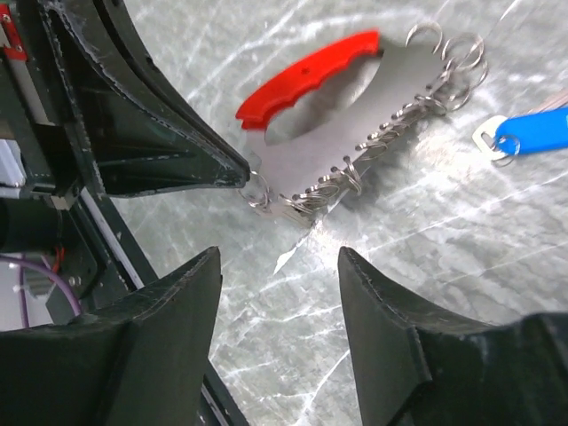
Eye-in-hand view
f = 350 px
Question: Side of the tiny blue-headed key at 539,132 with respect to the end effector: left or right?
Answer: right

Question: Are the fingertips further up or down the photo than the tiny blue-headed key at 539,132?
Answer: down

